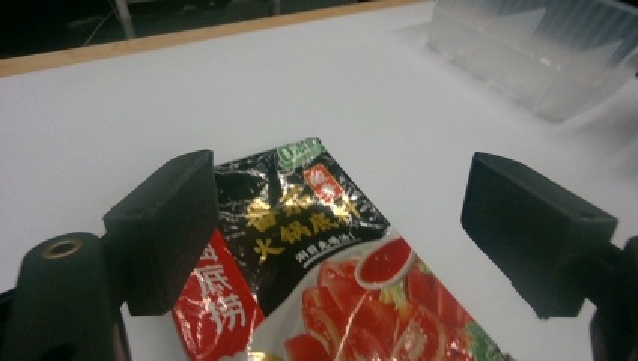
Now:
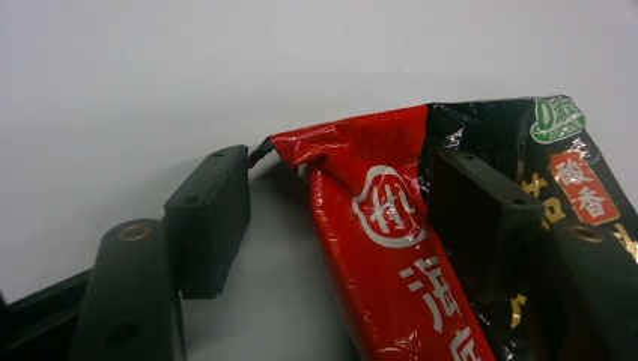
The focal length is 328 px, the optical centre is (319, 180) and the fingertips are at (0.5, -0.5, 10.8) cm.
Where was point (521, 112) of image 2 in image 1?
[270, 156]
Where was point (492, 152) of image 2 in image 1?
[253, 184]
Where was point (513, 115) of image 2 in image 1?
[263, 160]
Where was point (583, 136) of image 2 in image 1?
[324, 154]
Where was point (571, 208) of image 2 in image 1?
[316, 196]
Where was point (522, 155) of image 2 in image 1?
[285, 177]
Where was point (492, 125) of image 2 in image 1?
[248, 171]
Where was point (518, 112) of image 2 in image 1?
[267, 157]
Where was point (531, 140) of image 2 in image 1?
[283, 169]
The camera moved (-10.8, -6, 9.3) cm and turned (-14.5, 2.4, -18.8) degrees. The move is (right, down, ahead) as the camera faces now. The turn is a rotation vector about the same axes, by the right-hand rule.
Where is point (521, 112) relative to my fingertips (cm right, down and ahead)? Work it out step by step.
Match in image 1: (270, 156)
Lens distortion: small
With the camera's turn undone = (270, 156) rotated by (14.5, -2.4, 18.8) degrees = (278, 52)
Shift in x = 278 - 521 = -243 px
Pixels from centre = 278 - 319 = -41 px
Depth = (focal length × move right - pixels from centre × move ahead) / shift = (328 × (-10.8) - (-41) × 9.3) / (-243) = (-3542.4 - (-381.3)) / (-243) = -3161.1 / (-243) = 13.0 cm
Right of the camera = (x - centre x) × depth / focal length = (521 - 319) × 13.0 / 328 = 8.0 cm
Down from the camera = (y - centre y) × depth / focal length = (112 - 180) × 13.0 / 328 = -2.7 cm
From the fingertips = (right, down, depth) - fingertips = (8.0, -2.7, 13.0) - (0.5, -0.5, 10.8) = (7.5, -2.2, 2.2) cm
Between the fingers? no
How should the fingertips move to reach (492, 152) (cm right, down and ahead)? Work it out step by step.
Match in image 1: (253, 184)
Lens distortion: small
With the camera's turn undone = (253, 184) rotated by (14.5, -2.4, 18.8) degrees = (252, 75)
Shift in x = 252 - 492 = -240 px
Pixels from centre = 252 - 319 = -67 px
Depth = (focal length × move right - pixels from centre × move ahead) / shift = (328 × (-10.8) - (-67) × 9.3) / (-240) = (-3542.4 - (-623.1)) / (-240) = -2919.3 / (-240) = 12.2 cm
Right of the camera = (x - centre x) × depth / focal length = (492 - 319) × 12.2 / 328 = 6.4 cm
Down from the camera = (y - centre y) × depth / focal length = (152 - 180) × 12.2 / 328 = -1.0 cm
From the fingertips = (right, down, depth) - fingertips = (6.4, -1.0, 12.2) - (0.5, -0.5, 10.8) = (5.9, -0.5, 1.4) cm
Between the fingers? no
